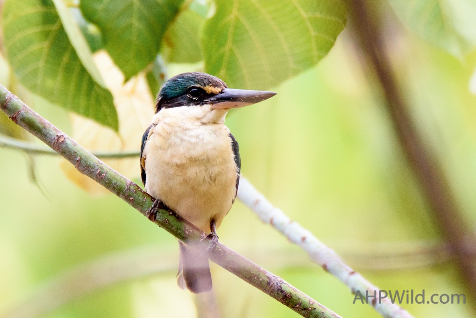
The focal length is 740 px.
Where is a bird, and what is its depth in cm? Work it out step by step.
Pixel: (193, 159)
Endpoints: (192, 291), (197, 72)
Span in the image = sqrt((197 - 192)**2 + (291 - 72)**2) = 219 px
Physical span ~ 15.7 cm
Depth = focal length * physical span / span in the image = 740 * 15.7 / 219 = 53.1 cm
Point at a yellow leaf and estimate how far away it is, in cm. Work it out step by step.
Pixel: (128, 124)
Endpoints: (93, 193), (140, 73)
Span in the image = sqrt((140 - 93)**2 + (193 - 73)**2) = 129 px
Physical span ~ 10.4 cm
Depth = focal length * physical span / span in the image = 740 * 10.4 / 129 = 59.7 cm
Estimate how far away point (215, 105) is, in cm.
53.4
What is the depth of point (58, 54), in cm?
51.6
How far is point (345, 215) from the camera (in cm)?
69.6
